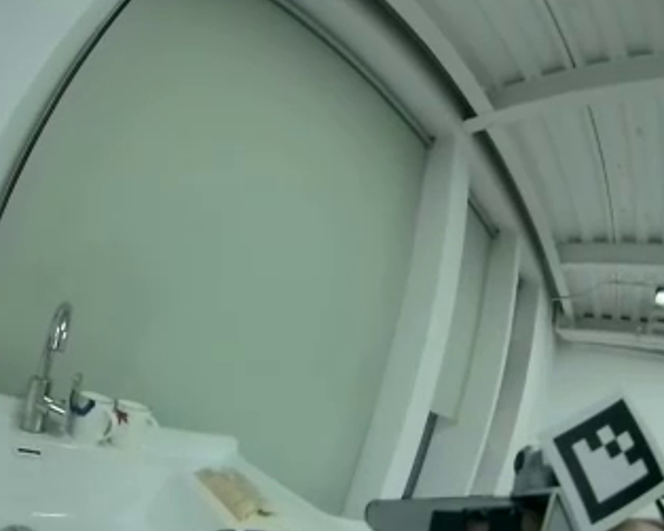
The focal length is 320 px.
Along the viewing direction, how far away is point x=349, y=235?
138.6 centimetres

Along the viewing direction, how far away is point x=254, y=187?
107.2 centimetres

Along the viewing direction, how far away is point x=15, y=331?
50.3 centimetres

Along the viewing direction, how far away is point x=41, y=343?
53.9 centimetres

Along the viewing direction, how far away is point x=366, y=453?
131.5 centimetres

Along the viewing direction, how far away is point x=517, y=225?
256.8 centimetres

